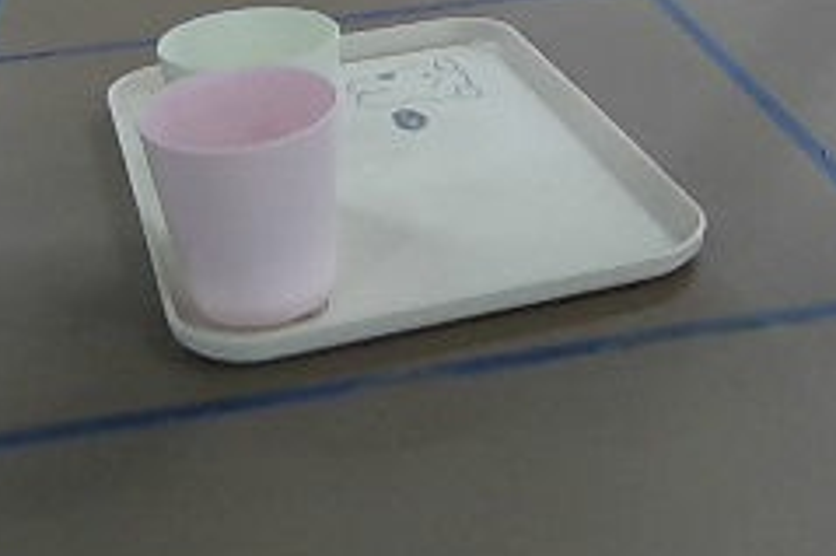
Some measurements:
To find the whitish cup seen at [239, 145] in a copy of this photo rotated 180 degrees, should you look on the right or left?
right
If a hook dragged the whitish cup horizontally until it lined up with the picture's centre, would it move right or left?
right
